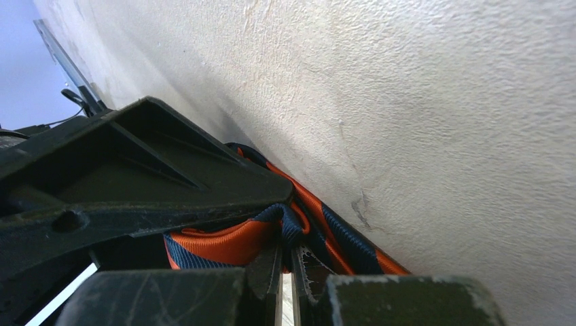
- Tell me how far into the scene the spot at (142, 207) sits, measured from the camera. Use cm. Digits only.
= 10.3
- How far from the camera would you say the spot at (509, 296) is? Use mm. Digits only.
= 78
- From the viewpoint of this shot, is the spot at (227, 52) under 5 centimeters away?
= no
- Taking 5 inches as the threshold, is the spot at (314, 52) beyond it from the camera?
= no
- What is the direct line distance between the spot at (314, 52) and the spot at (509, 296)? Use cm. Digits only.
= 8.7
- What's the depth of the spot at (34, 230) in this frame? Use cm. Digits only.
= 8.7
